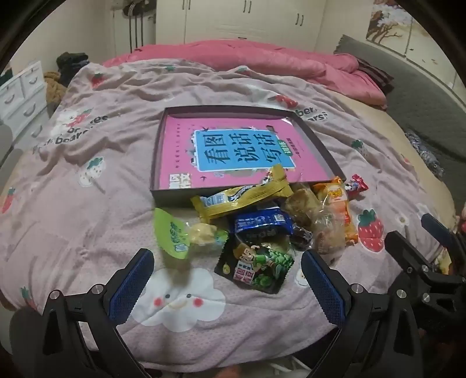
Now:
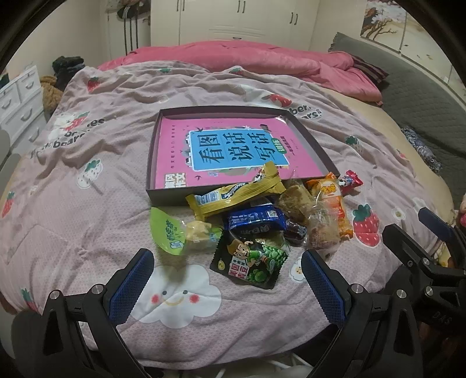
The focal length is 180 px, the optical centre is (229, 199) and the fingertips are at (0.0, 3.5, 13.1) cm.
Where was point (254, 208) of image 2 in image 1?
[260, 211]
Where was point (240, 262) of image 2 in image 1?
[246, 266]
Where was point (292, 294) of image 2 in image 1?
[296, 299]
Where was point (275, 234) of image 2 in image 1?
[281, 239]
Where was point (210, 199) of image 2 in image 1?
[216, 201]
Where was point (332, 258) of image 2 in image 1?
[337, 263]
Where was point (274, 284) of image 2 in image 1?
[279, 289]
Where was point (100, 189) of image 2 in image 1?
[103, 187]
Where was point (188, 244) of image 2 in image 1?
[193, 247]
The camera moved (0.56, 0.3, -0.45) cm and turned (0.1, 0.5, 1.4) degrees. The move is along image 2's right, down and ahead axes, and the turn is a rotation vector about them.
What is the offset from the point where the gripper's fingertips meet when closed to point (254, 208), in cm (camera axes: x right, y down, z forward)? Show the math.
Same point in image 1: (260, 211)
Lens distortion: small
Corrected for the turn = (260, 211) rotated by (-0.1, -0.5, -1.4) degrees = (259, 211)
Parallax in x = 259 - 254 = 5 px, too small to triangulate
Depth ≈ 20.7 cm
Right of the camera = (x - centre x) · depth / focal length = (254 - 229) · 20.7 / 180 = 2.9 cm
Down from the camera = (y - centre y) · depth / focal length = (208 - 199) · 20.7 / 180 = 1.0 cm
Offset = (right, down, depth) - fingertips = (2.9, 1.0, 20.7) - (0.0, 3.5, 13.1) = (2.9, -2.5, 7.6) cm
Between the fingers? no
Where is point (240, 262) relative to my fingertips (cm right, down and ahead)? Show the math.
Same point in image 1: (246, 266)
Lens distortion: small
Corrected for the turn = (246, 266) rotated by (-0.1, -0.5, -1.4) degrees = (246, 266)
Parallax in x = 246 - 240 = 6 px, too small to triangulate
Depth ≈ 17.3 cm
Right of the camera ≈ 1.1 cm
Down from the camera ≈ 6.3 cm
Offset = (right, down, depth) - fingertips = (1.1, 6.3, 17.3) - (0.0, 3.5, 13.1) = (1.1, 2.8, 4.2) cm
Between the fingers? no
